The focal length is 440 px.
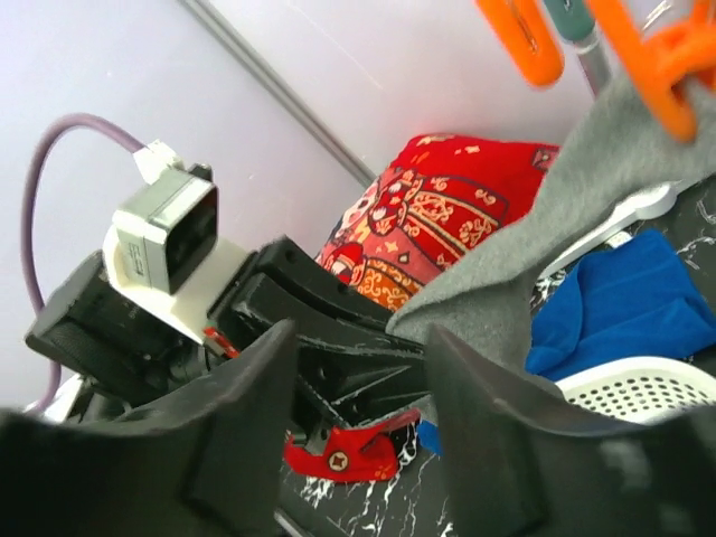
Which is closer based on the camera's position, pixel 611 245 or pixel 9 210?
pixel 611 245

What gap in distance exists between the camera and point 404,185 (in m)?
0.704

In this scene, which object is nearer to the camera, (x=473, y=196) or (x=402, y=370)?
(x=402, y=370)

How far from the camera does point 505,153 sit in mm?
652

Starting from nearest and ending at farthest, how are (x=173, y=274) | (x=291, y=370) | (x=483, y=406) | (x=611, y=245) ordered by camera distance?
(x=483, y=406) < (x=291, y=370) < (x=173, y=274) < (x=611, y=245)

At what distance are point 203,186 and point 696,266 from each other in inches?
21.80

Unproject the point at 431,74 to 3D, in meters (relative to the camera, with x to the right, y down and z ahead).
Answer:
(0.118, -0.340, 0.745)

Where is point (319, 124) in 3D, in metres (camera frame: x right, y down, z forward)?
(-0.099, -0.342, 1.007)

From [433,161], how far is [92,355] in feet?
1.882

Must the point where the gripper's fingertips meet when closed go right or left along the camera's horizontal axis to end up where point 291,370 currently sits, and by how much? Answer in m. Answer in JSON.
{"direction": "left", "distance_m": 0.019}

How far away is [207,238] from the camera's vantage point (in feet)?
0.684

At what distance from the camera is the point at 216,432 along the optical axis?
0.223 ft

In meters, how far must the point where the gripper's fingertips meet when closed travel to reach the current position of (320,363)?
0.074

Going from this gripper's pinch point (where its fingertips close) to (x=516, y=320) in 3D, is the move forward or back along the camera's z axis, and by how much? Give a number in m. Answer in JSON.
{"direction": "forward", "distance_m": 0.054}

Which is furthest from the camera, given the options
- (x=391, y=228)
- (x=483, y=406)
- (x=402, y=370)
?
(x=391, y=228)

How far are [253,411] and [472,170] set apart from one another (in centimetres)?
62.0

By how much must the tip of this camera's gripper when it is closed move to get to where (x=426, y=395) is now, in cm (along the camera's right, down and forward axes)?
(3.4, 4.3, 7.3)

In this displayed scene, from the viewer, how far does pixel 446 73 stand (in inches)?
28.66

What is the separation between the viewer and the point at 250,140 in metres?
0.930

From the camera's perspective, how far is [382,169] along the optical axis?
1.075 metres

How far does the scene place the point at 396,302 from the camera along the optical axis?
63.8cm

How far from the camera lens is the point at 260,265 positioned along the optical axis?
220 mm

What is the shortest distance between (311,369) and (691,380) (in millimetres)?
353

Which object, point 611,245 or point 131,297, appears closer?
point 131,297

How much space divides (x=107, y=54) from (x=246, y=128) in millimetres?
272

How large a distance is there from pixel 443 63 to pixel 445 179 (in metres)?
0.208

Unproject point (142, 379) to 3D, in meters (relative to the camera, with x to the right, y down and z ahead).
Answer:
(-0.134, 0.065, 0.264)
